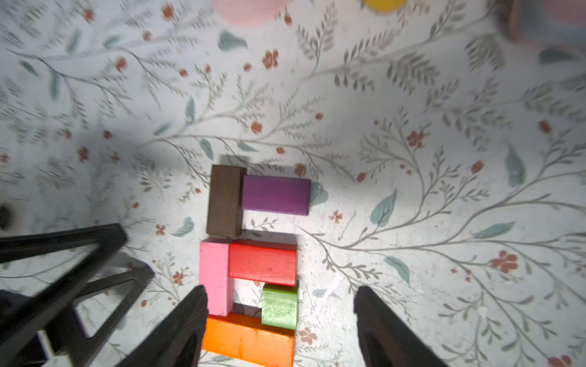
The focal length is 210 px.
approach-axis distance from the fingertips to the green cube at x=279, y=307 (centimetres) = 4.9
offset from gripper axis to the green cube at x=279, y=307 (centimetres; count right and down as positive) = -0.5, 8.0
